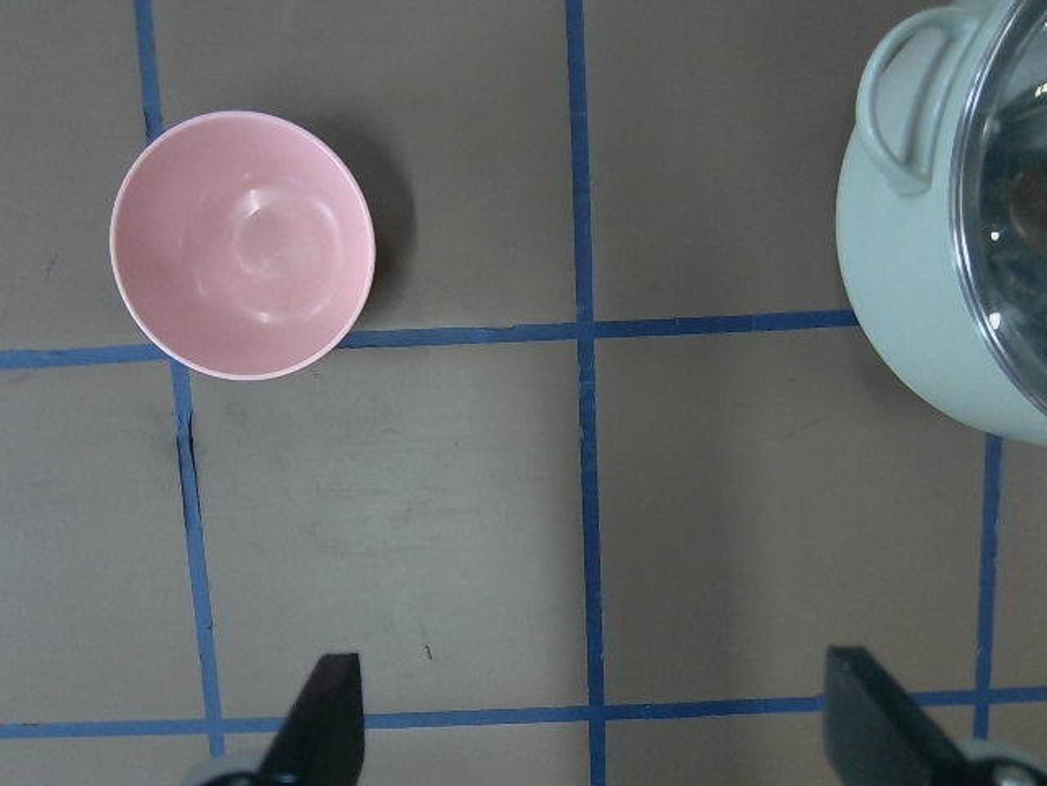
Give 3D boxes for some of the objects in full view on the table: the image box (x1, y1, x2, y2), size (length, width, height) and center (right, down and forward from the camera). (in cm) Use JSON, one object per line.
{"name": "pink bowl", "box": [110, 111, 375, 380], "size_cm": [13.2, 12.8, 5.1], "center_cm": [-14.5, -7.8, 41.5]}

